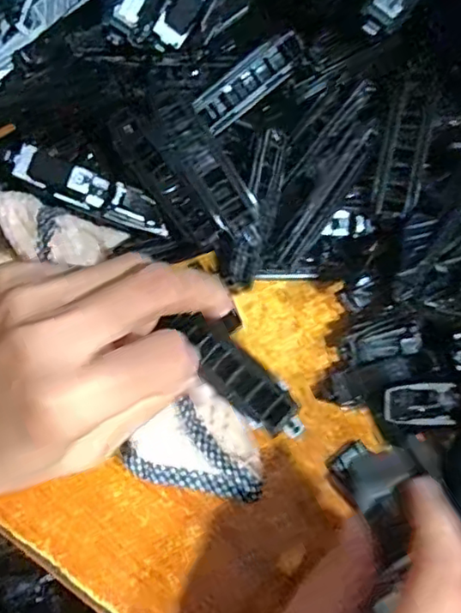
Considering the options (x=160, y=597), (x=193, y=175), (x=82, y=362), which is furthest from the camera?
(x=193, y=175)

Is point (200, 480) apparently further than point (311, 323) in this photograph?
No

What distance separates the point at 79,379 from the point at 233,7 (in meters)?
0.190

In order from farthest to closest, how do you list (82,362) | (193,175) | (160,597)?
1. (193,175)
2. (160,597)
3. (82,362)

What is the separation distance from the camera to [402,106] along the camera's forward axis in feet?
0.898

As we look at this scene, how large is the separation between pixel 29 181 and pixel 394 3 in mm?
167

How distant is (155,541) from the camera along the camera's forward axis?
25.2cm

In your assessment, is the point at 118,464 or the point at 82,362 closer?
the point at 82,362

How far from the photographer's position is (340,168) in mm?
282

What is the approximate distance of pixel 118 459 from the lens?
0.266 meters

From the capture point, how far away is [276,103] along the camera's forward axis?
11.22 inches

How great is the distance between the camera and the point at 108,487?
0.851ft

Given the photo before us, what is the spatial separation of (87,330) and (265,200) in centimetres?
13.3

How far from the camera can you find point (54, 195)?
260mm

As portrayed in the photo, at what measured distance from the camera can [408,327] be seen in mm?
280

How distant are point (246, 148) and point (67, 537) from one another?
19.3cm

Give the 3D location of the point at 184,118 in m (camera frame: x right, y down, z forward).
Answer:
(-0.023, -0.091, 0.281)

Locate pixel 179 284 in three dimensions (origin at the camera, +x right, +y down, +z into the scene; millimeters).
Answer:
(-17, -7, 192)

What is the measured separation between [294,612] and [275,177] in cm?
18.3

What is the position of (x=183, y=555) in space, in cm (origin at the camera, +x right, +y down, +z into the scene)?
(-2.0, 10.5, 25.1)

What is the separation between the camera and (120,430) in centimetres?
21.1

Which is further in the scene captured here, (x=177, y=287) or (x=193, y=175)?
(x=193, y=175)

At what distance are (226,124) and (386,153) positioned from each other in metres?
0.076
